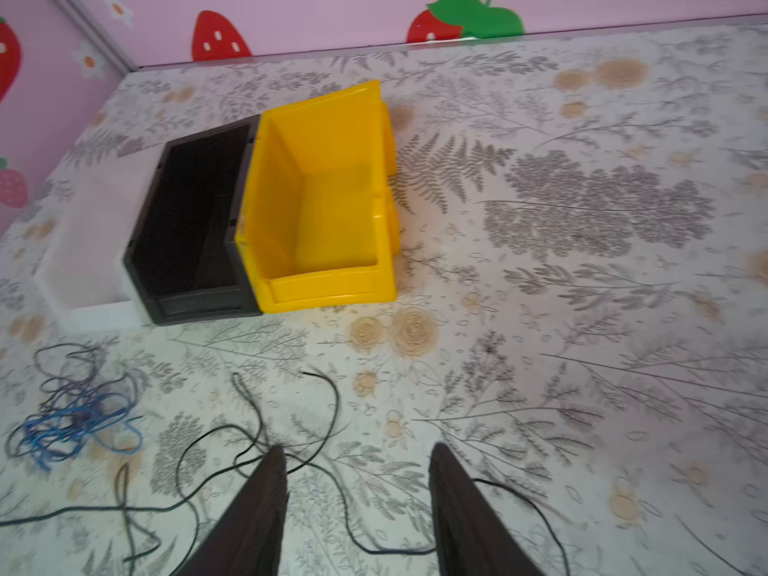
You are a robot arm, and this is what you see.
the yellow bin seen at <317, 234> offset from the jaw tips along pointing direction: 25.6cm
the black bin seen at <182, 260> depth along approach from the gripper tips: 25.7cm
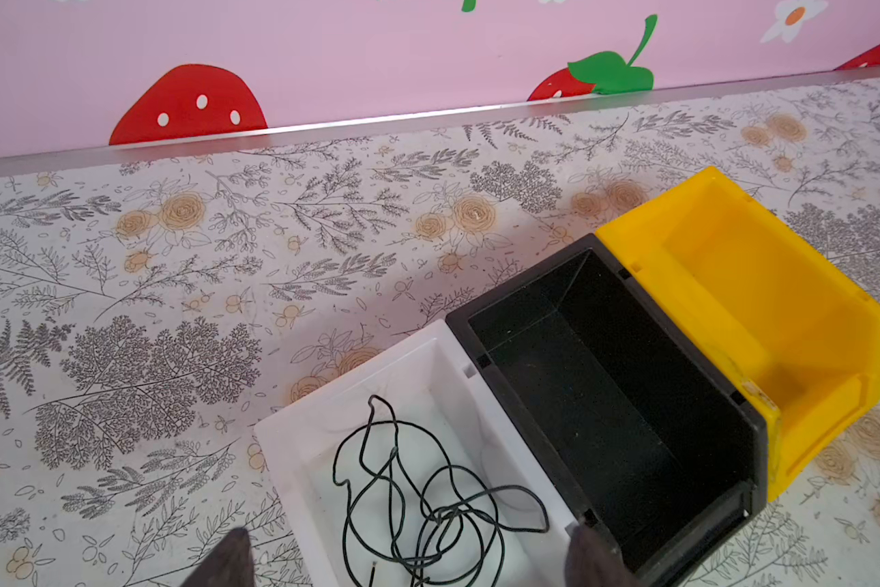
the yellow bin seen at <769, 310> offset from the jaw tips along pointing direction: 23.4cm
the black plastic bin seen at <647, 437> depth along approach from the gripper tips: 17.9cm
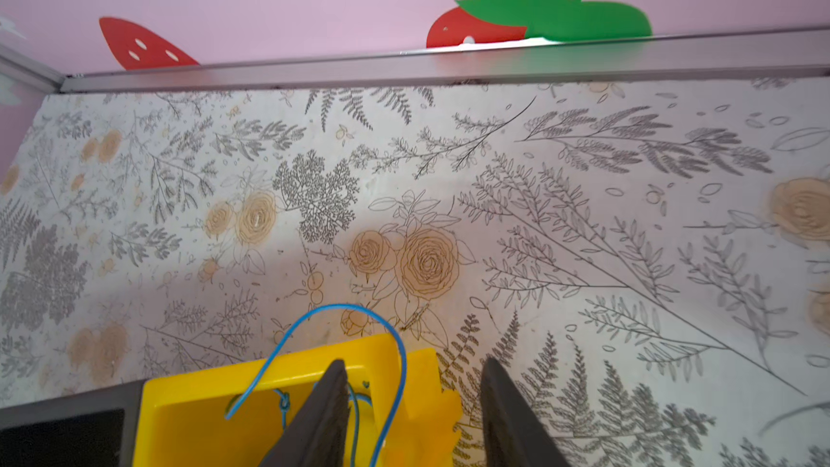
the yellow bin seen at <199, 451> offset from the jaw tips along pointing direction: 2.2cm
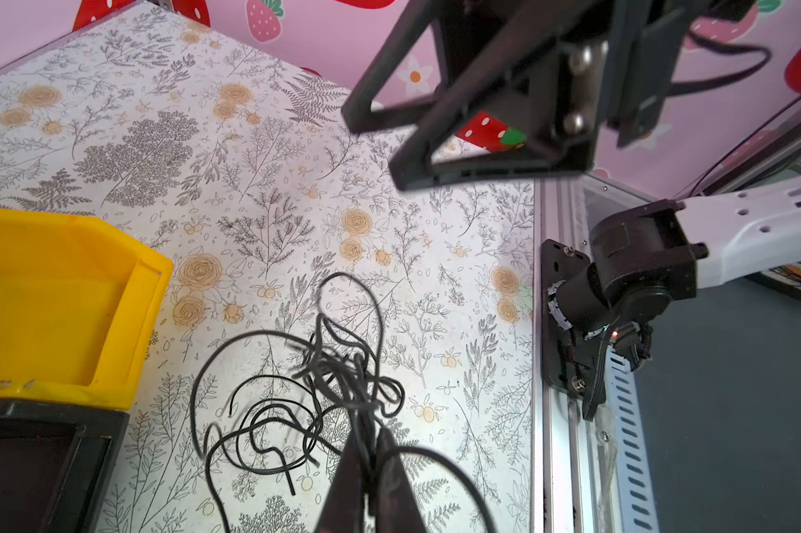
the yellow bin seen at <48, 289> offset from the jaw tips along pointing direction: 18.5cm
